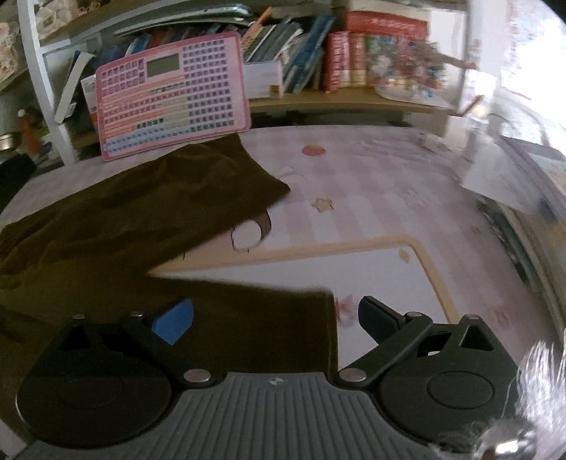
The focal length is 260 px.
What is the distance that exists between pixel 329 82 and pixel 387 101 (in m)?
0.133

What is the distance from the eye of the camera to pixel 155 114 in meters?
0.433

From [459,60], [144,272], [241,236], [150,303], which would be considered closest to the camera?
[150,303]

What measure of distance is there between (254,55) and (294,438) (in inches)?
22.68

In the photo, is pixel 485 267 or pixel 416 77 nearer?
pixel 485 267

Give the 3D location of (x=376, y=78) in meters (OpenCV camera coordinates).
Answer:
(0.220, -0.336, 0.460)

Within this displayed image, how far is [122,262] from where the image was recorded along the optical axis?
24.5cm

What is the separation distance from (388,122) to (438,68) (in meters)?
0.191

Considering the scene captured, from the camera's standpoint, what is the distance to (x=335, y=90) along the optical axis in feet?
1.667

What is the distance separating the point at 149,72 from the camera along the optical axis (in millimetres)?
403

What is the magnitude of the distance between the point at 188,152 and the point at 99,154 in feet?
0.984

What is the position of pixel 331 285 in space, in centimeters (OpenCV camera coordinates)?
(5.1, 4.3, 22.9)

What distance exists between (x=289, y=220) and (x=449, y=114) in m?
0.369

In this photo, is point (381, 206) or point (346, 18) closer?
point (381, 206)

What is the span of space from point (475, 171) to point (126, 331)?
394mm

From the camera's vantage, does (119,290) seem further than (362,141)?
No

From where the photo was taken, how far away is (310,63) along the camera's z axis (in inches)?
18.21

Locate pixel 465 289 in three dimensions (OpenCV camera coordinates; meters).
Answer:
(0.190, 0.052, 0.208)

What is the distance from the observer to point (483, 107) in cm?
31.7

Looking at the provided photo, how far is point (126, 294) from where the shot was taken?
213 mm

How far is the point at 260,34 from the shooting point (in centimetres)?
42.0

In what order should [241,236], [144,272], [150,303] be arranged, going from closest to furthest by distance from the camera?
[150,303], [144,272], [241,236]

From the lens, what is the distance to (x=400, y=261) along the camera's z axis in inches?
9.46
